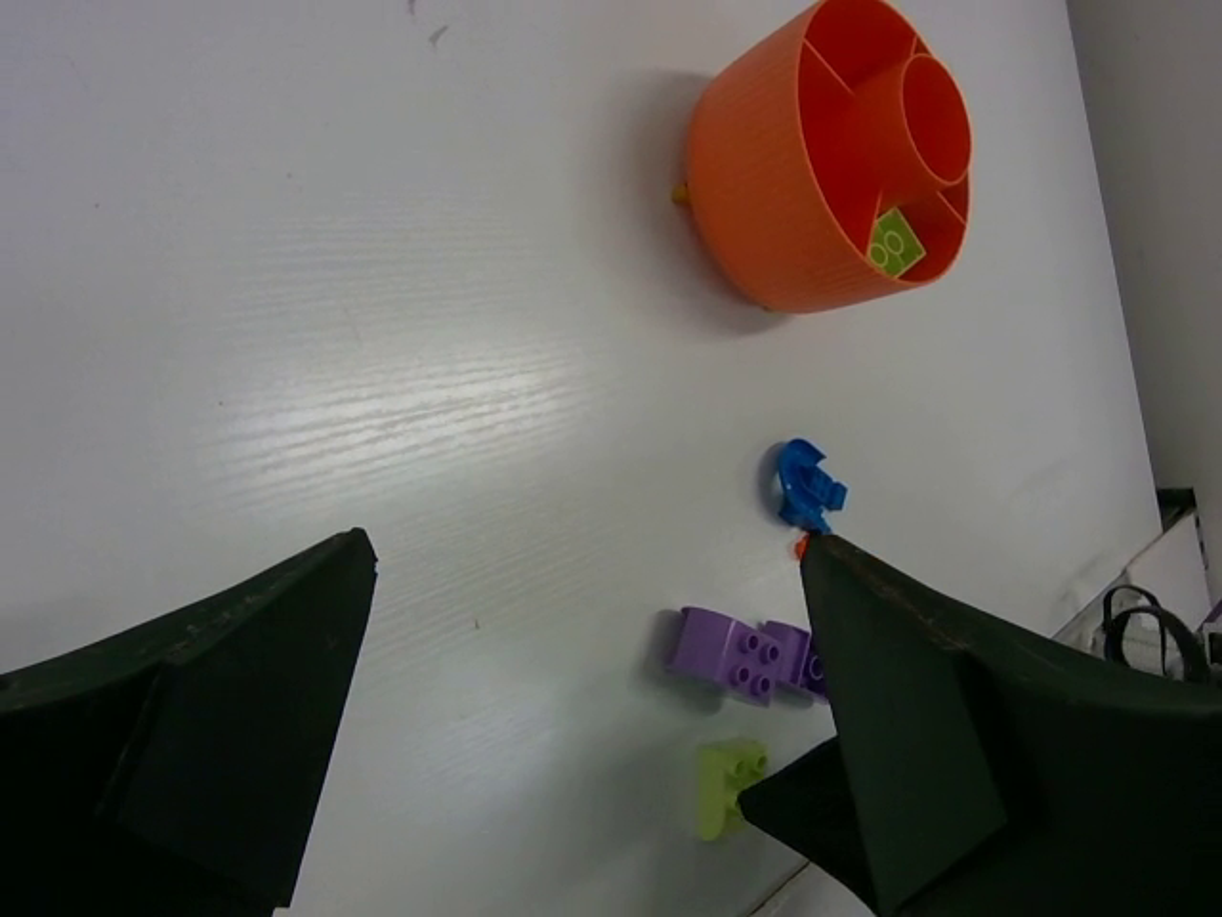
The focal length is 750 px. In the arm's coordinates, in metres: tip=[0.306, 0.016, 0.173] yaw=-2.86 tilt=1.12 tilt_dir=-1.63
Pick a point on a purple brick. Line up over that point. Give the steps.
Purple brick: at (718, 650)
Spot straight below the gripper: (350, 562)
Error right in the image ≈ 0.165 m
Error up in the image ≈ -0.042 m
Image right, in the arm's axes = (cos(yaw), sin(yaw)) = (cos(-2.86), sin(-2.86)) = (-0.961, -0.278)
Image up, in the arm's axes = (-sin(yaw), cos(yaw)) = (0.278, -0.961)
Move = error right × image right + error up × image up = 0.165 × (-0.961, -0.278) + (-0.042) × (0.278, -0.961) = (-0.170, -0.006) m
Target = tip + move = (0.306, 0.016) + (-0.170, -0.006) = (0.136, 0.010) m
Distance to move = √((-0.170)² + (-0.006)²) = 0.170 m
Lined up already (within 0.02 m)? 0.170 ≥ 0.02, so no
